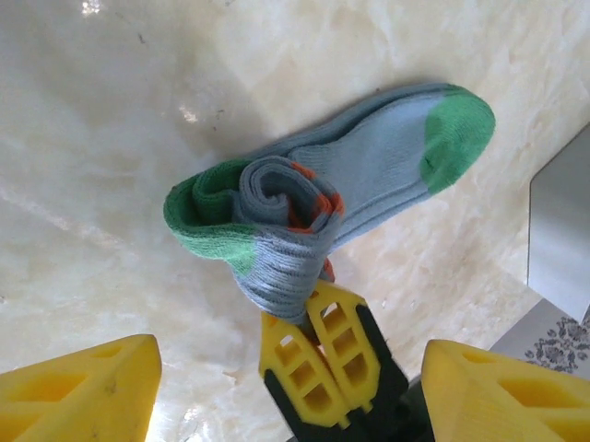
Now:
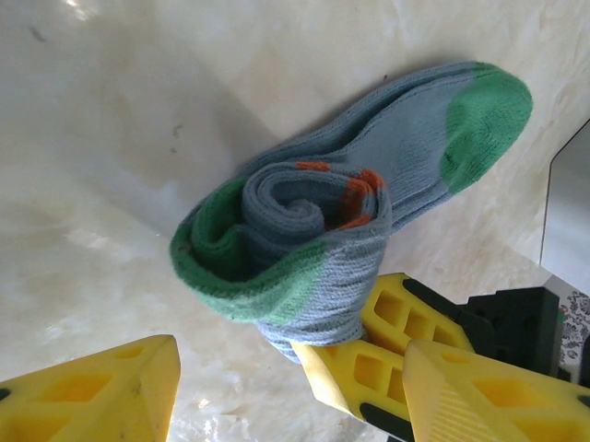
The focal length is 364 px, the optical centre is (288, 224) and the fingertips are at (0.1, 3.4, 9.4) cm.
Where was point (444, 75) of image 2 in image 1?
[421, 91]
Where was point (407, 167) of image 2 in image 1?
[392, 165]
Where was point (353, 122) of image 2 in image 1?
[348, 122]
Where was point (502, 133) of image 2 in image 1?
[472, 144]
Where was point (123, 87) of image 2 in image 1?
[188, 77]
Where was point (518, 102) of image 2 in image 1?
[483, 118]
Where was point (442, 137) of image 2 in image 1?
[421, 143]
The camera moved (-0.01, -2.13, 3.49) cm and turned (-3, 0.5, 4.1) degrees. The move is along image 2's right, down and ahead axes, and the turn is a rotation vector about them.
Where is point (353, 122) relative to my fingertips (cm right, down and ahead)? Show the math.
In image 1: (348, 122)
Lens distortion: small
Without the rotation = (348, 122) rotated by (3, -0.5, -4.1) degrees = (337, 97)
Shift in y = 97 - 122 = -25 px
Pixels from centre = 97 - 224 = -127 px
Depth = (focal length * move down - pixels from centre * move ahead) / shift = (364 * (-2.13) - (-127) * 3.49) / (-25) = (-775.32 - (-443.23)) / (-25) = -332.09 / (-25) = 13.3 cm
Right of the camera = (x - centre x) * depth / focal length = (353 - 288) * 13.3 / 364 = 2.4 cm
Down from the camera = (y - centre y) * depth / focal length = (122 - 224) * 13.3 / 364 = -3.7 cm
Offset = (right, down, depth) - fingertips = (2.4, -3.7, 13.3) - (0.1, 3.4, 9.4) = (2.3, -7.1, 3.9) cm
Between the fingers? no
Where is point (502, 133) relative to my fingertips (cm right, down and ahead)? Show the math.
In image 1: (472, 144)
Lens distortion: small
Without the rotation = (472, 144) rotated by (3, -0.5, -4.1) degrees = (464, 111)
Shift in x = 464 - 502 = -38 px
Pixels from centre = 464 - 288 = 176 px
Depth = (focal length * move right - pixels from centre * move ahead) / shift = (364 * (-0.01) - 176 * 3.49) / (-38) = (-3.64 - 614.24) / (-38) = -617.88 / (-38) = 16.3 cm
Right of the camera = (x - centre x) * depth / focal length = (502 - 288) * 16.3 / 364 = 9.6 cm
Down from the camera = (y - centre y) * depth / focal length = (133 - 224) * 16.3 / 364 = -4.1 cm
Offset = (right, down, depth) - fingertips = (9.6, -4.1, 16.3) - (0.1, 3.4, 9.4) = (9.5, -7.5, 6.9) cm
Between the fingers? no
